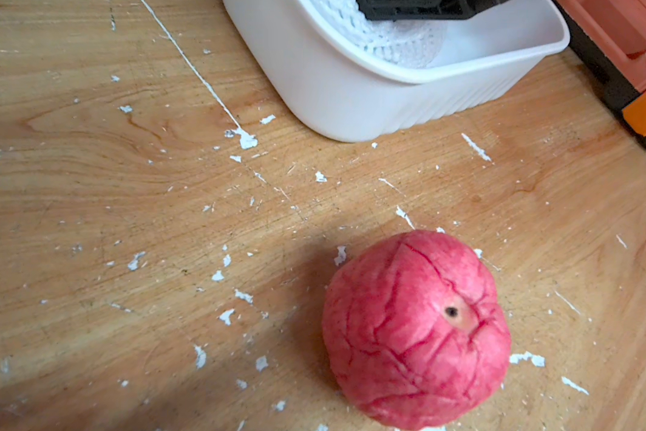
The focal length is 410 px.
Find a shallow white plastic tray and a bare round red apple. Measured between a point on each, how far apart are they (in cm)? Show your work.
Shallow white plastic tray: at (356, 97), depth ≈ 20.3 cm
Bare round red apple: at (413, 318), depth ≈ 13.3 cm
Offset across the image ≈ 8.9 cm
Depth offset = 20.3 - 13.3 = 7.0 cm
Straight-line distance = √(offset across the image² + depth offset²) = √(8.9² + 7.0²) = 11.3 cm
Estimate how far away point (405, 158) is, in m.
0.26
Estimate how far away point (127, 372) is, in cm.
14.5
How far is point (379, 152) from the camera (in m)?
0.26
